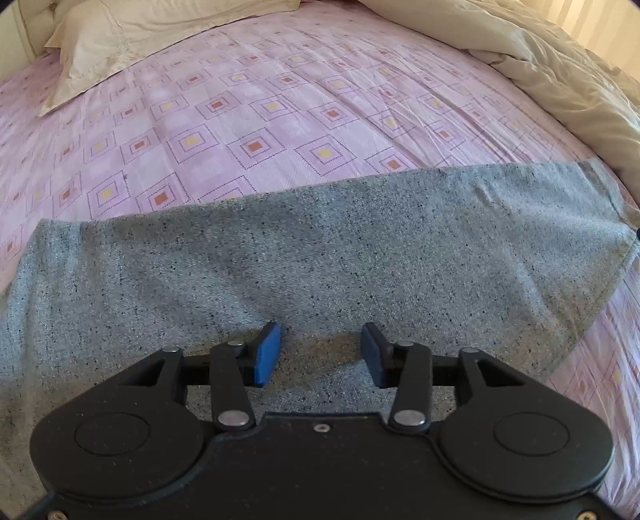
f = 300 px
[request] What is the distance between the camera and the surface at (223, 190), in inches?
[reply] Close to 8.1 inches.
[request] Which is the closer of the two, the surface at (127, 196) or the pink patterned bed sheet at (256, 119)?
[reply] The surface at (127, 196), by the look of it.
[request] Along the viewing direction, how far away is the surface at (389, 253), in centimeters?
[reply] About 18.4 centimeters.
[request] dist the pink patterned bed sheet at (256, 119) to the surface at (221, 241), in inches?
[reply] Looks like 5.4 inches.
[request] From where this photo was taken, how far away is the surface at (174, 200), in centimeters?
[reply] It's 20.1 centimeters away.
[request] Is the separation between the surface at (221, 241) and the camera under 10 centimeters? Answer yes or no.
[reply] no
